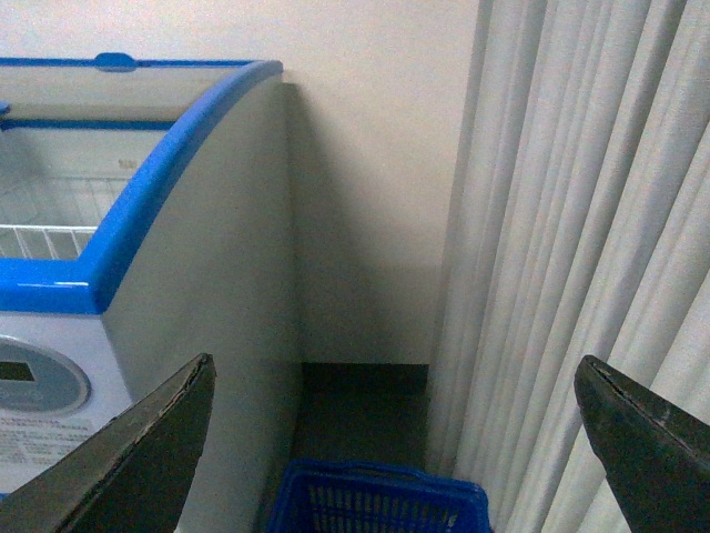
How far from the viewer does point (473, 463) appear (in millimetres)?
681

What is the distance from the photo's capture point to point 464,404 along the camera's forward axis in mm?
750

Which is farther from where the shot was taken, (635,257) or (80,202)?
(80,202)

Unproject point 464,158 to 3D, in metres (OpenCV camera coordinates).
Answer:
(0.170, -0.178, 0.691)

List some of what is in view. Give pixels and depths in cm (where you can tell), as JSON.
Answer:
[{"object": "blue plastic crate", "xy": [377, 505], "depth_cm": 73.6}, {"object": "pleated whitish curtain", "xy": [577, 222], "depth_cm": 38.5}, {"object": "dark floor", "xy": [366, 416]}]

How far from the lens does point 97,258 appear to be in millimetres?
274

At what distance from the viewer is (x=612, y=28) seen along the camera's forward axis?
0.321 meters

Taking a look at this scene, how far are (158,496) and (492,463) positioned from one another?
641mm

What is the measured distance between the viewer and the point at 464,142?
0.682m

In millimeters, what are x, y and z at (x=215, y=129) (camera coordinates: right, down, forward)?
(-138, -141, 435)

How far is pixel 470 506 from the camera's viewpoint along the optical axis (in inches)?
26.53

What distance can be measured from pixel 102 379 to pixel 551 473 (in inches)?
16.23

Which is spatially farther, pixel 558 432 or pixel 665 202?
pixel 558 432

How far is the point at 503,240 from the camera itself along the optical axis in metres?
0.561

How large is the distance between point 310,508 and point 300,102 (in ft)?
2.257

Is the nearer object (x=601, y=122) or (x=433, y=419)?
(x=601, y=122)

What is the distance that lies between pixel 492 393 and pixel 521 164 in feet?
1.001

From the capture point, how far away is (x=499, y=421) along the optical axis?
1.934ft
